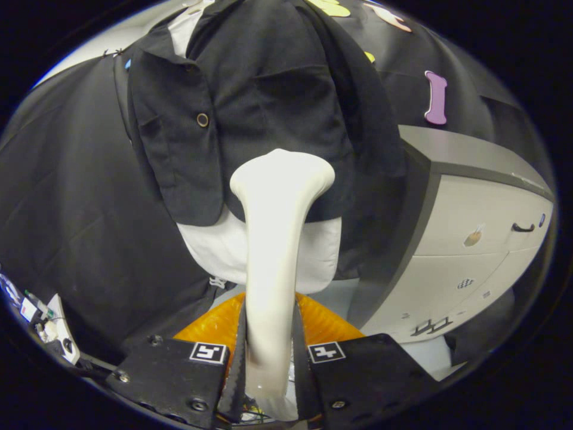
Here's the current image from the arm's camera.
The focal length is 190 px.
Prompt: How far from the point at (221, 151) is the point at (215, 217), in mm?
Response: I'd say 137 millimeters.

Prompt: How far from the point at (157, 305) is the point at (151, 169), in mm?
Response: I'd say 1100 millimeters.

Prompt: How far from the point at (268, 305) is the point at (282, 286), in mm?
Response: I'd say 16 millimeters.

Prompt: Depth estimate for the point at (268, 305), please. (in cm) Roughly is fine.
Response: 10 centimeters, roughly.

